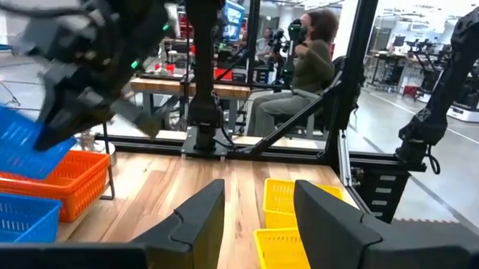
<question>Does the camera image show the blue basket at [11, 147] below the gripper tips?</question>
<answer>No.</answer>
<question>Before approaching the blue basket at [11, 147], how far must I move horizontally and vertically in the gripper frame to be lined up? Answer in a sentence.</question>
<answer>Move 9.3 inches left and 1.2 inches down.</answer>
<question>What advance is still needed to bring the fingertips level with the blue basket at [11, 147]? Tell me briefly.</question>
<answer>About 5.5 inches.</answer>
